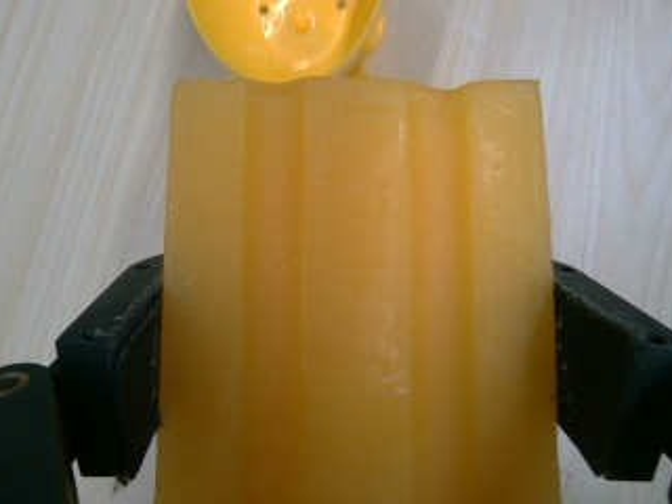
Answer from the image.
| range delta pixel column 551, row 70 minus pixel column 505, row 458 (centimetres) | 12.0 |
| estimated depth of pixel column 120, row 465 (centimetres) | 6.8 |
| pixel column 668, row 101 depth from viewpoint (centimetres) | 19.2 |
| straight-line distance pixel column 551, row 70 to pixel column 253, row 318 (centimetres) | 18.2 |
| pixel column 253, row 318 depth from viewpoint (centimetres) | 7.5 |
| pixel column 565, row 89 camera depth (centimetres) | 19.6 |
| pixel column 103, row 47 camera range (centimetres) | 21.6 |
| est. distance pixel column 668, row 101 to pixel column 565, row 89 (centimetres) | 3.9 |
